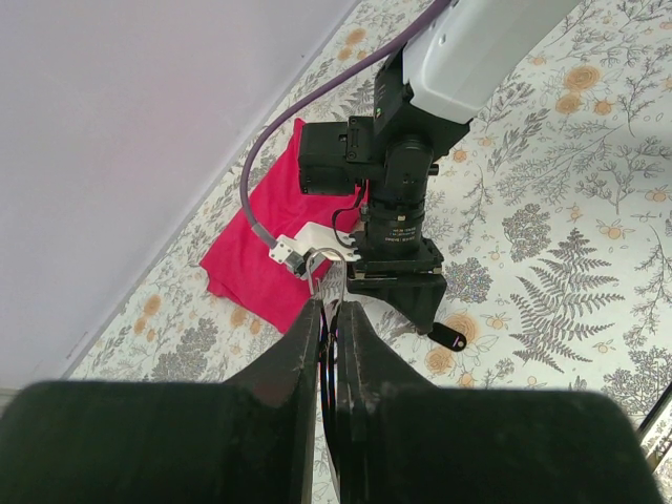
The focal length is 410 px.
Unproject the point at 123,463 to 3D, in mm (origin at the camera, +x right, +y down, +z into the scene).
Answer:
(-16, 15, 30)

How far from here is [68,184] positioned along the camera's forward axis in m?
0.626

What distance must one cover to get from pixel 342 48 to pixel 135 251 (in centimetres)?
53.9

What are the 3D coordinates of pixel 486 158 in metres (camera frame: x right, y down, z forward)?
(0.194, -0.131, 0.533)

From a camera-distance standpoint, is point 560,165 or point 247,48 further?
point 247,48

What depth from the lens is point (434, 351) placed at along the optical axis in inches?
18.47

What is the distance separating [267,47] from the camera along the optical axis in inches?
29.20

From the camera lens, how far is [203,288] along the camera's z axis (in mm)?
678

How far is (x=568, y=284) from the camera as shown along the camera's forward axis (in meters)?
0.432

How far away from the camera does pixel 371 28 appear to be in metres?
0.739

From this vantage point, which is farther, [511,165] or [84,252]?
[84,252]

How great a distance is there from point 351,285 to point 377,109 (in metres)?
0.167

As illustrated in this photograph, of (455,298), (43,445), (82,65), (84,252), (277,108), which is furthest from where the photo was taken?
(277,108)

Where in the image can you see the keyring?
(317, 293)

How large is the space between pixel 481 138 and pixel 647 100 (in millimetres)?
185

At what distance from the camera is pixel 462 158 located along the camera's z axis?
1.801ft

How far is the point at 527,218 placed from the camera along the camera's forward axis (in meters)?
0.478

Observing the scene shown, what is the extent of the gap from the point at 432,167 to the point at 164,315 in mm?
532
